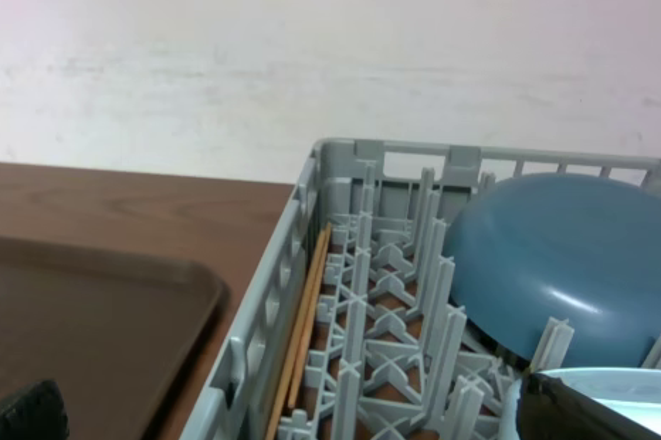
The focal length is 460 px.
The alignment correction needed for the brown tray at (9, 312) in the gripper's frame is 23.1 centimetres left and 13.8 centimetres down.
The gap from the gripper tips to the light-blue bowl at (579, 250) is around 26.9 centimetres.
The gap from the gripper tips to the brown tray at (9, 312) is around 37.2 centimetres.
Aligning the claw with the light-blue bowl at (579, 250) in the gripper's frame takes 18.5 centimetres right and 4.8 centimetres down.
